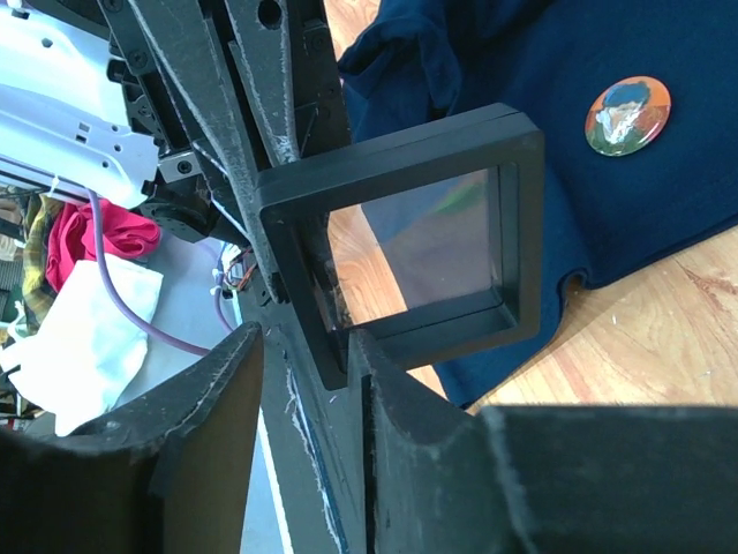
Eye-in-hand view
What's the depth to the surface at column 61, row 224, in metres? Depth: 0.743 m.
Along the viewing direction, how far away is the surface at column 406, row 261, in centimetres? About 14.0 cm.
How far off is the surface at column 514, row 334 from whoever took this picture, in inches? It's roughly 5.9 in from the lens.
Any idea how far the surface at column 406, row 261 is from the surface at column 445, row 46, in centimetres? I'd say 22.4 cm.
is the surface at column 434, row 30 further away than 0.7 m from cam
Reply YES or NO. NO
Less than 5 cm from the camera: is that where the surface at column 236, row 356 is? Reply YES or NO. NO
